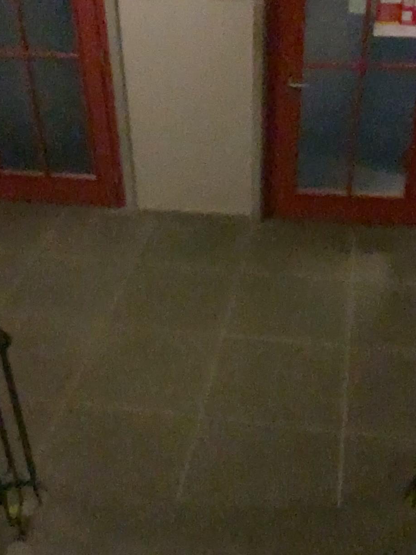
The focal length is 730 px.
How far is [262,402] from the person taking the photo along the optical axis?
12.3 ft

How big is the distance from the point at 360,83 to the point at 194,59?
3.52 ft

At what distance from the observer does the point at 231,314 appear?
438cm

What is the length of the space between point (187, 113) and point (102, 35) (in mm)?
726

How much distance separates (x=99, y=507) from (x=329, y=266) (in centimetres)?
237

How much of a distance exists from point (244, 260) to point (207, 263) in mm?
250

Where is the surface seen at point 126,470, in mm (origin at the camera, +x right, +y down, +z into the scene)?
(-379, 893, 3346)

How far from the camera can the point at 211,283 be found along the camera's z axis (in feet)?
15.2

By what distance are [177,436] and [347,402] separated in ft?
2.95

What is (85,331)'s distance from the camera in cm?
425

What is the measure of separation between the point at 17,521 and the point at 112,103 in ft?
10.1

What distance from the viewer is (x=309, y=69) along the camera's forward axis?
4733mm

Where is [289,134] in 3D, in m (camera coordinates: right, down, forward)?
(0.55, -0.96, 4.94)

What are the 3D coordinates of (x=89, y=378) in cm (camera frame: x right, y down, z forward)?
(-64, 55, 392)

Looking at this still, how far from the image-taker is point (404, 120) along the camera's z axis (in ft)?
15.6

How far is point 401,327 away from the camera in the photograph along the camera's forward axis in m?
4.21

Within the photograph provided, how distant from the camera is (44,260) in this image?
16.1ft

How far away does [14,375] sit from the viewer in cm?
394
